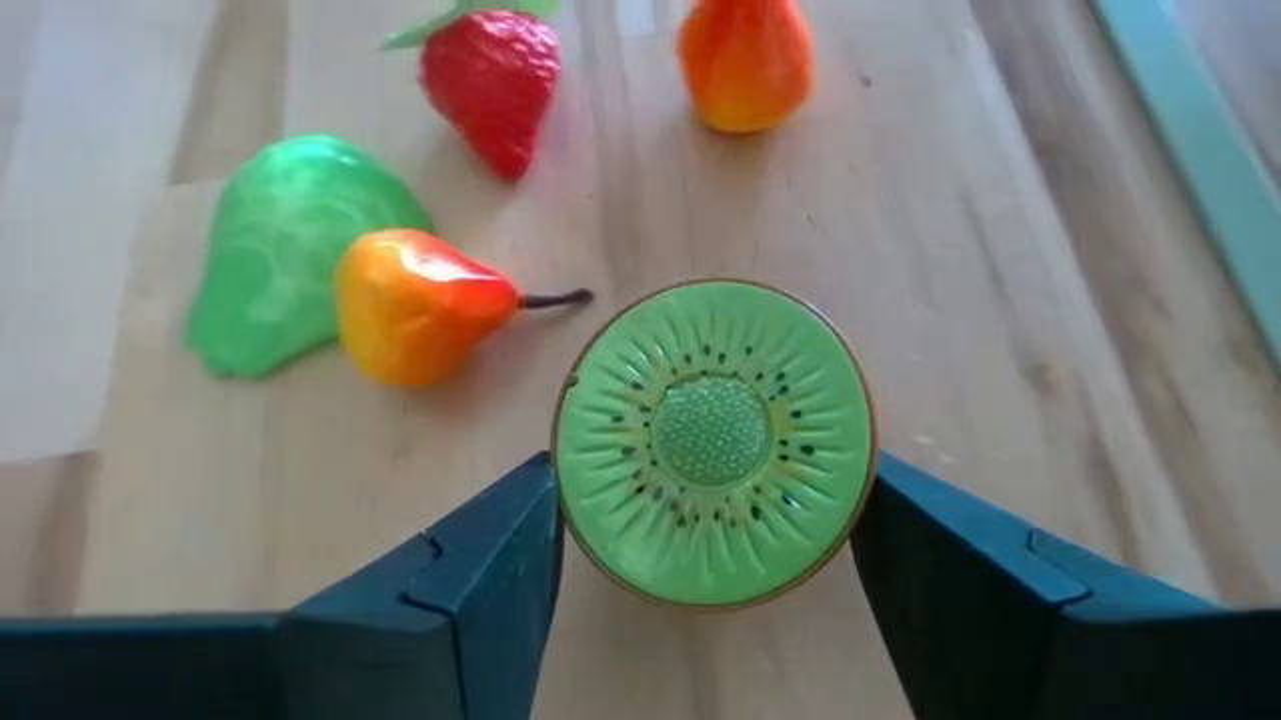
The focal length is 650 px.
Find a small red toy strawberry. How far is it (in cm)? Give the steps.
Pixel: (491, 57)
Endpoints: (421, 66), (547, 105)
Apparent span = √((547 - 421)² + (105 - 66)²) = 132 px
Actual span ≈ 2.9 cm
Depth = focal length × actual span / apparent span = 650 × 2.9 / 132 = 14.3 cm
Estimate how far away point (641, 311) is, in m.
0.103
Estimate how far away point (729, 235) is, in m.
0.148
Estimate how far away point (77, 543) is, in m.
0.138
